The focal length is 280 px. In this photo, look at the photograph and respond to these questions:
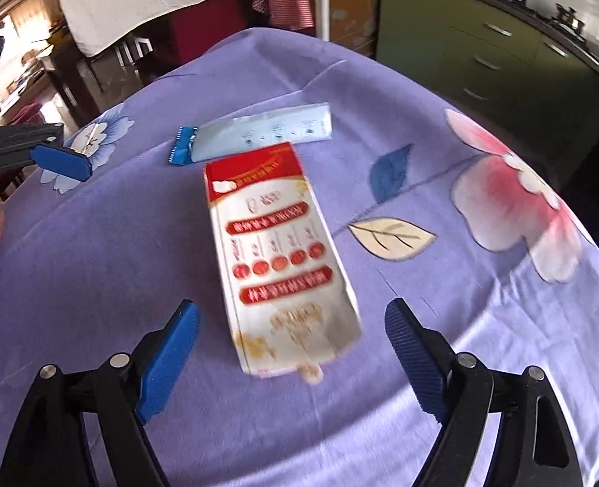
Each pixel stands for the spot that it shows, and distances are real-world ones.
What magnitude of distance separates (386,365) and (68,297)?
0.205 m

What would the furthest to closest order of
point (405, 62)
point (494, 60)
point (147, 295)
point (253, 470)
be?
point (405, 62) → point (494, 60) → point (147, 295) → point (253, 470)

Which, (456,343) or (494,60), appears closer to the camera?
(456,343)

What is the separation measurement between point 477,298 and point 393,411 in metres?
0.074

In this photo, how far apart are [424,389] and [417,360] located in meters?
0.011

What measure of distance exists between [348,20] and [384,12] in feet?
1.082

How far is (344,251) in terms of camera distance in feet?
0.488

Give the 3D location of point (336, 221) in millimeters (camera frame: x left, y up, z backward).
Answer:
(-21, 13, -159)

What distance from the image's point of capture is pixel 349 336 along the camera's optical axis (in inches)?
4.30

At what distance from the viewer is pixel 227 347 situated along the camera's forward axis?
0.127m

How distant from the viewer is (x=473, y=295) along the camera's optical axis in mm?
128

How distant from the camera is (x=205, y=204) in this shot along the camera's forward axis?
17.1 cm

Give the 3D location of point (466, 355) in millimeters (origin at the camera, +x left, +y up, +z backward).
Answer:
(-53, -36, -71)

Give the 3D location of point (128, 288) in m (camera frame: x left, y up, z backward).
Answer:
(0.103, -0.028, -0.144)

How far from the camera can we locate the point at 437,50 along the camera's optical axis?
42.18 inches

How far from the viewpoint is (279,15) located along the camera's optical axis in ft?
2.840

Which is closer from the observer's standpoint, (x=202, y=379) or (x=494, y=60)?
(x=202, y=379)

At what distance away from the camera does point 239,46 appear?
10.67 inches

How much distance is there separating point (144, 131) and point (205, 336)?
20.5 centimetres

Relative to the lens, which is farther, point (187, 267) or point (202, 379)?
point (187, 267)

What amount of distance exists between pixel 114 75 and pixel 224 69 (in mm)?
2421

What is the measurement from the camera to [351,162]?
7.07 inches

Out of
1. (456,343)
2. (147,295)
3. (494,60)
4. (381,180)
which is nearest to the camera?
(456,343)
